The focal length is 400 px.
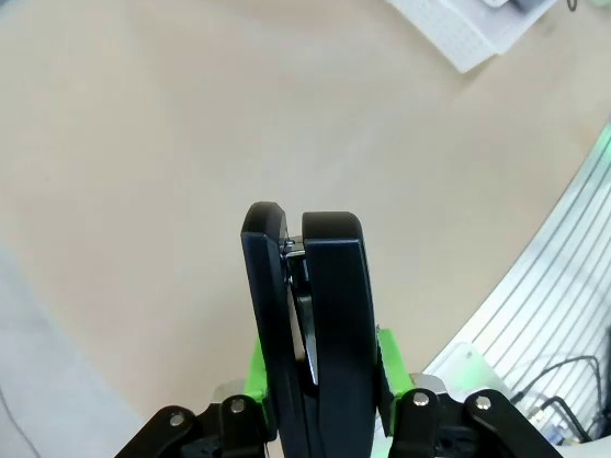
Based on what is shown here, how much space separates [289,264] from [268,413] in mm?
47

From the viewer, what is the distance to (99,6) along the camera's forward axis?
34.3 cm

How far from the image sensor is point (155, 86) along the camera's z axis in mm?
345

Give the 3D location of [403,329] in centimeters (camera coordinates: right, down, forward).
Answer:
(9.2, 9.4, 35.9)

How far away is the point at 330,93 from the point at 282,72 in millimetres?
52

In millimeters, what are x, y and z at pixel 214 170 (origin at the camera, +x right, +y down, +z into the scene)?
(-81, -53, 347)

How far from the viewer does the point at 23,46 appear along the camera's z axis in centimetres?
32.2

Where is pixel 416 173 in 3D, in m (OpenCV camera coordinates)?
(0.110, -0.055, 0.382)

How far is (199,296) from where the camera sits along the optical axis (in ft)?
1.086

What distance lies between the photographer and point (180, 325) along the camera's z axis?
1.067 feet

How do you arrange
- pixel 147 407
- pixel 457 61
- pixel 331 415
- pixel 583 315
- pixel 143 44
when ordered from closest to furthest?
pixel 331 415, pixel 147 407, pixel 143 44, pixel 457 61, pixel 583 315

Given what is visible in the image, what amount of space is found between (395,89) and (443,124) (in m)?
0.063

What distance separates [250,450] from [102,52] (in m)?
0.394

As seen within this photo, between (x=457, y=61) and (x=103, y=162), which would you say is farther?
(x=457, y=61)

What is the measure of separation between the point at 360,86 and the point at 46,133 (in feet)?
1.034

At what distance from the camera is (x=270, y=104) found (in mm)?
363

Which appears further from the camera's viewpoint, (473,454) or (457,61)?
(457,61)

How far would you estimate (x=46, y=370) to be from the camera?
0.777 meters

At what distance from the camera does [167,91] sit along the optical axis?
1.136 feet

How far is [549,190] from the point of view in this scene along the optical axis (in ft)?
1.350

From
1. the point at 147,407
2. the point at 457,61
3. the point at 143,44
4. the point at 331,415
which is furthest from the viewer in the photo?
the point at 457,61

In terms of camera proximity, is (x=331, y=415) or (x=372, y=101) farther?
(x=372, y=101)

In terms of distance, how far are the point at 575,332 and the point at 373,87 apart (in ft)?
1.752
